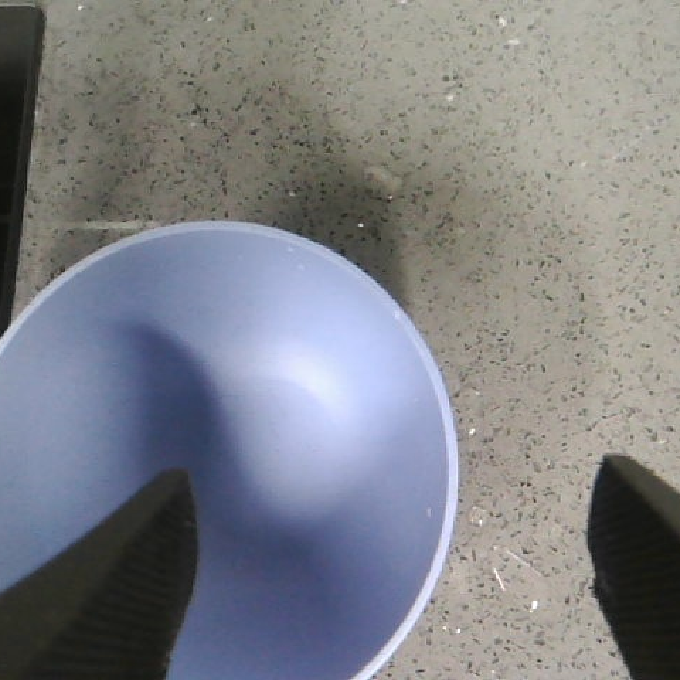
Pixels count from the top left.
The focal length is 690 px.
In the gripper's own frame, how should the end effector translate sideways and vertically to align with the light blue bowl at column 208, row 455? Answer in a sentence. The gripper should go 71 millimeters to the left and 70 millimeters down.
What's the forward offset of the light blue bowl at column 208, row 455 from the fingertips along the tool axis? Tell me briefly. Estimated 135 millimeters.
